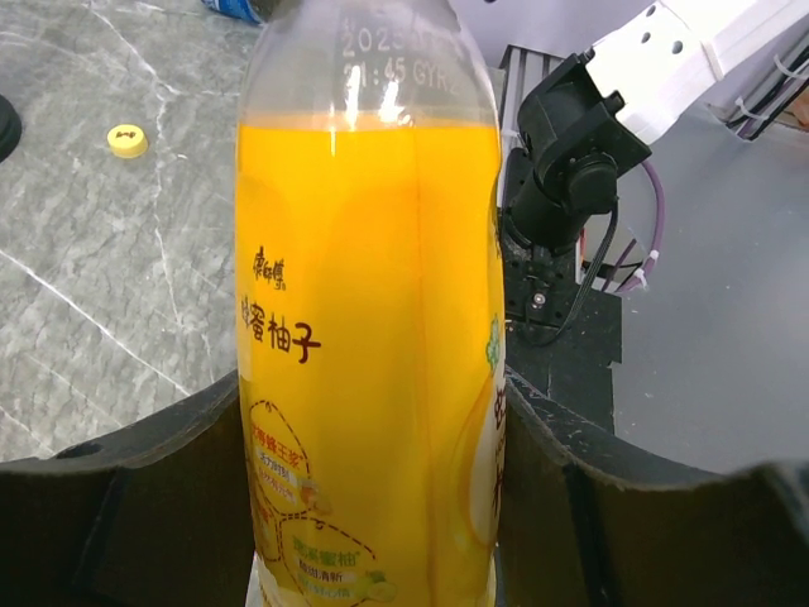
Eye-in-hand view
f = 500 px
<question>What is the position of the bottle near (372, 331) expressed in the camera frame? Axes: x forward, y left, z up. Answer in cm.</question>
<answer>[7.7, 0.5, -0.4]</answer>
